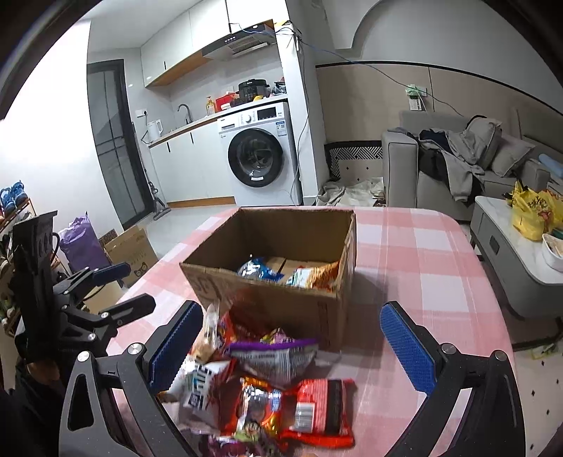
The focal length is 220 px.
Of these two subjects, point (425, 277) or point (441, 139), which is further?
point (441, 139)

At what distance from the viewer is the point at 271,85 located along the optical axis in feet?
6.535

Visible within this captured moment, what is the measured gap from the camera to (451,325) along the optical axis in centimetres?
22.7

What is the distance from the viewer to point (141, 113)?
2.030 meters

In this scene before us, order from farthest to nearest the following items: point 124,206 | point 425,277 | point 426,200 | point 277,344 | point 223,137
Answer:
point 124,206 → point 223,137 → point 426,200 → point 425,277 → point 277,344

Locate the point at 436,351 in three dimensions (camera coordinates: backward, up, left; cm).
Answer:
(-6.0, -4.1, -5.5)

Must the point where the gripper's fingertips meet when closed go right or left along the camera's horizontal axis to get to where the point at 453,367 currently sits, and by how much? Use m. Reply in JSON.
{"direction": "right", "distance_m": 0.055}

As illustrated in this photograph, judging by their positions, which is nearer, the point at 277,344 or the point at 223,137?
the point at 277,344

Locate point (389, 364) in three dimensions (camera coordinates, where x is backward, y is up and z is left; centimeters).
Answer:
(-21.1, -14.7, -11.9)

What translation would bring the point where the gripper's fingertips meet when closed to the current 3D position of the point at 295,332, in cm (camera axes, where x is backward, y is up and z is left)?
(-10.9, -6.8, -0.4)

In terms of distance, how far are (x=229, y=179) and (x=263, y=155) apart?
0.506m

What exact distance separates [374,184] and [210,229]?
6.456ft

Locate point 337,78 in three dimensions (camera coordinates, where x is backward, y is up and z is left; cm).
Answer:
(-176.0, 175.1, -49.5)

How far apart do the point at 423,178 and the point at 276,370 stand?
1.522 metres

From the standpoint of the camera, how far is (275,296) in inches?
8.40

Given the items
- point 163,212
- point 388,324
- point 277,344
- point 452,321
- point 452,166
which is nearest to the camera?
point 388,324

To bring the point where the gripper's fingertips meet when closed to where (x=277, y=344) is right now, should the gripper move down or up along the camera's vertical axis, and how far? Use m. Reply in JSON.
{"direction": "down", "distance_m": 0.065}

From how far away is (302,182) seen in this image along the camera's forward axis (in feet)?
6.101

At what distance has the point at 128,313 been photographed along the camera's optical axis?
5.17 inches

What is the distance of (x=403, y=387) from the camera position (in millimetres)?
180

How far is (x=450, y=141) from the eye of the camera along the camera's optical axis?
50.21 inches

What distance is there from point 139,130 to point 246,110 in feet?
5.845

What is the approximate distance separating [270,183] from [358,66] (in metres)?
1.606

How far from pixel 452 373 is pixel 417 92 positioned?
8.123 feet

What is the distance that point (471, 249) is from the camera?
345mm

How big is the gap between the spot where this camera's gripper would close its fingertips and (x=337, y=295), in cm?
6.9

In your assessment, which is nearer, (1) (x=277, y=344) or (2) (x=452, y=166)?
(1) (x=277, y=344)
